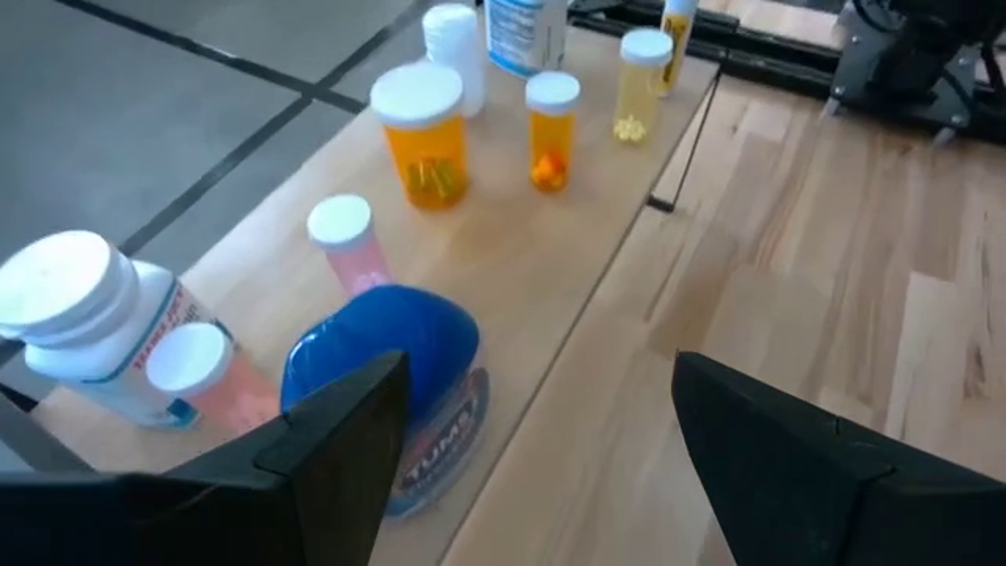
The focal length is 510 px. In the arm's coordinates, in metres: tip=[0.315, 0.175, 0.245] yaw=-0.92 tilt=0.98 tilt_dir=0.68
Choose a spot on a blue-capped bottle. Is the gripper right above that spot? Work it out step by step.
Blue-capped bottle: at (412, 327)
Spot straight below the gripper: (545, 562)
Offset right in the picture ≈ -0.037 m
Offset up in the picture ≈ 0.026 m
Picture right, in the arm's axes = (cos(yaw), sin(yaw)) = (cos(-0.92), sin(-0.92)) = (0.606, -0.796)
Picture up, in the arm's axes = (-sin(yaw), cos(yaw)) = (0.796, 0.606)
Move = offset right * picture right + offset up * picture up = -0.037 * (0.606, -0.796) + 0.026 * (0.796, 0.606) = (-0.002, 0.045) m
Goal = tip + move = (0.315, 0.175) + (-0.002, 0.045) = (0.313, 0.220) m
Length of the move = sqrt((-0.002)^2 + 0.045^2) = 0.045 m
Lined up (within 0.02 m)? 0.045 >= 0.02, so no
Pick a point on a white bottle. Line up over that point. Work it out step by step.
White bottle: at (79, 323)
Spot straight below the gripper: (545, 562)
Offset right in the picture ≈ -0.155 m
Offset up in the picture ≈ 0.040 m
Picture right, in the arm's axes = (cos(yaw), sin(yaw)) = (cos(-0.92), sin(-0.92)) = (0.606, -0.796)
Picture up, in the arm's axes = (-sin(yaw), cos(yaw)) = (0.796, 0.606)
Move = offset right * picture right + offset up * picture up = -0.155 * (0.606, -0.796) + 0.040 * (0.796, 0.606) = (-0.062, 0.148) m
Goal = tip + move = (0.315, 0.175) + (-0.062, 0.148) = (0.253, 0.323) m
Length of the move = sqrt((-0.062)^2 + 0.148^2) = 0.160 m
Lined up before the move (within 0.02 m)? 0.160 >= 0.02, so no
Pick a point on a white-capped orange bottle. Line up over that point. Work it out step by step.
White-capped orange bottle: at (425, 134)
Spot straight below the gripper: (545, 562)
Offset right in the picture ≈ -0.053 m
Offset up in the picture ≈ 0.160 m
Picture right, in the arm's axes = (cos(yaw), sin(yaw)) = (cos(-0.92), sin(-0.92)) = (0.606, -0.796)
Picture up, in the arm's axes = (-sin(yaw), cos(yaw)) = (0.796, 0.606)
Move = offset right * picture right + offset up * picture up = -0.053 * (0.606, -0.796) + 0.160 * (0.796, 0.606) = (0.095, 0.139) m
Goal = tip + move = (0.315, 0.175) + (0.095, 0.139) = (0.410, 0.314) m
Length of the move = sqrt(0.095^2 + 0.139^2) = 0.168 m
Lined up before the move (within 0.02 m)? 0.168 >= 0.02, so no
